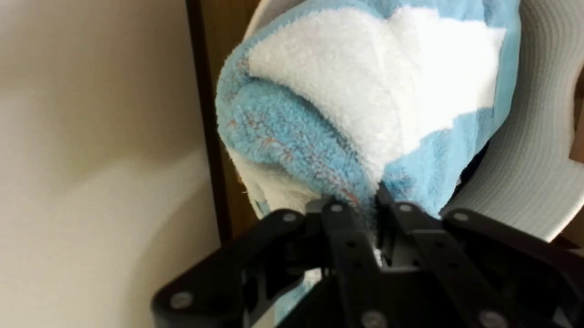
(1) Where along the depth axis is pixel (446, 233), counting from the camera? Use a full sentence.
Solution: Relative to the camera, pixel (446, 233) sits at a depth of 105 mm.
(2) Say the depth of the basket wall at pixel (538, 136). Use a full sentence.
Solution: The scene depth at the basket wall at pixel (538, 136) is 419 mm.
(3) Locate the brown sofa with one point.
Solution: I can't see the brown sofa here.
